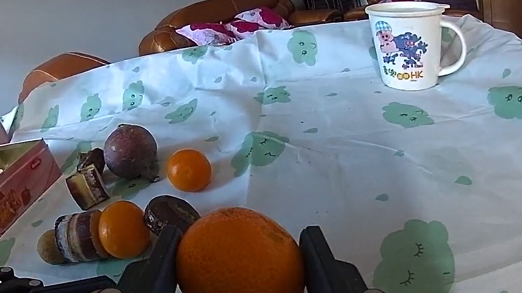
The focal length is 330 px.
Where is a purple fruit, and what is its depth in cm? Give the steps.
Pixel: (130, 147)
Edges: (129, 179), (133, 125)
Apparent size = √((133 − 129)² + (179 − 125)²) = 54 px
Actual size ≈ 4.9 cm
Distance from the camera = focal length × actual size ÷ apparent size = 330 × 4.9 ÷ 54 = 29.9 cm
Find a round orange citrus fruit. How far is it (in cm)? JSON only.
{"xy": [239, 265], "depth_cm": 9.5}
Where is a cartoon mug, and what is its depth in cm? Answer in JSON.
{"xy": [407, 28], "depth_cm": 30.4}
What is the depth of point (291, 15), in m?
3.543
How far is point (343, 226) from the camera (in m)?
0.186
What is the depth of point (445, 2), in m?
2.709
